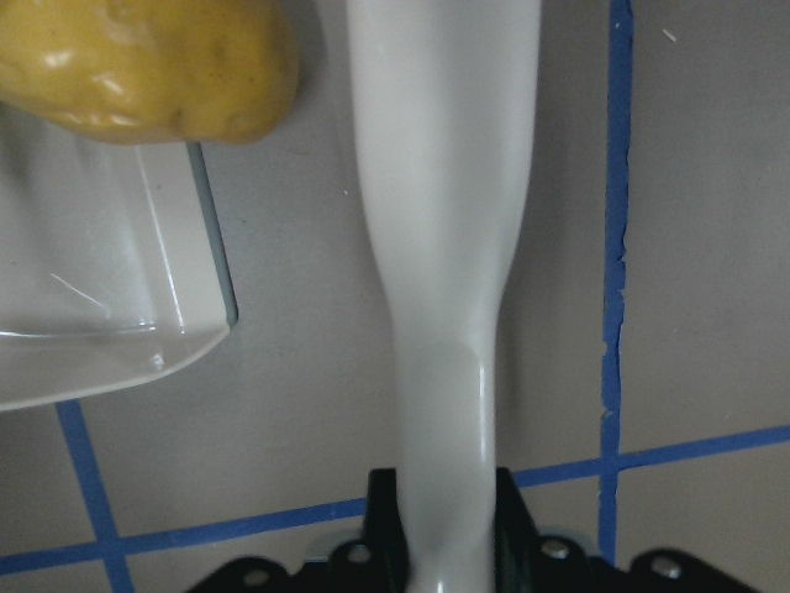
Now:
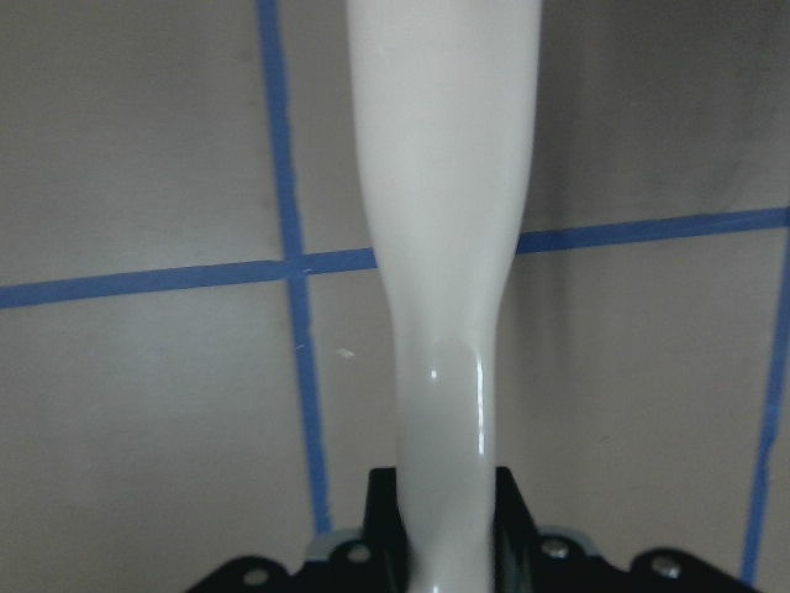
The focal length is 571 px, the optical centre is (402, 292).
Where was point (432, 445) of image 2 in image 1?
moved
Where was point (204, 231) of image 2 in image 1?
out of view
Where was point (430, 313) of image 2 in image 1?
moved
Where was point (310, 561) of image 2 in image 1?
on the gripper
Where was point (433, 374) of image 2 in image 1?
moved
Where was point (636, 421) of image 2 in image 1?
out of view
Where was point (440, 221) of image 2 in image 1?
moved
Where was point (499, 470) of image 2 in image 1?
on the gripper
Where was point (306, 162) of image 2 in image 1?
out of view
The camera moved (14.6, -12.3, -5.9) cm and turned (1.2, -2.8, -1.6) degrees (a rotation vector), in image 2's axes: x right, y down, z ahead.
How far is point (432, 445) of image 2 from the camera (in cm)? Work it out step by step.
Match in image 1: it moved, so can't triangulate
Depth by eye: about 12.7 cm
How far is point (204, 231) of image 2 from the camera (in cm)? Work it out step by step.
Match in image 1: out of view, so can't triangulate
Depth by eye: about 25.5 cm
